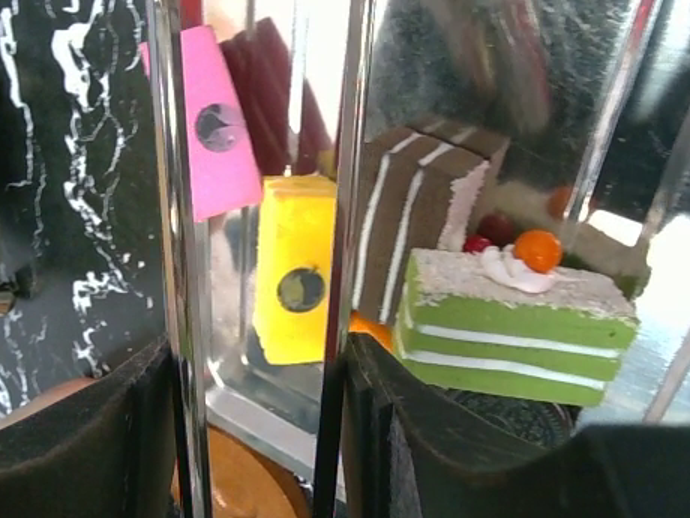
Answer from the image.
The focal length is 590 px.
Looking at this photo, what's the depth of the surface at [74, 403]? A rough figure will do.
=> 0.09 m
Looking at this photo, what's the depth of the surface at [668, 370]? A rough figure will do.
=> 0.20 m
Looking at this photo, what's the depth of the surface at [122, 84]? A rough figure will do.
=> 0.27 m
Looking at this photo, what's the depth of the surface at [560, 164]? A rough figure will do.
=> 0.19 m
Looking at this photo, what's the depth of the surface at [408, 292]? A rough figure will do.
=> 0.18 m
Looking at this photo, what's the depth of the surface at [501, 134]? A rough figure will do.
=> 0.19 m
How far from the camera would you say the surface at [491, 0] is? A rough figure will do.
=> 0.18 m
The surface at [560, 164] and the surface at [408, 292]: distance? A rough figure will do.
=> 0.06 m
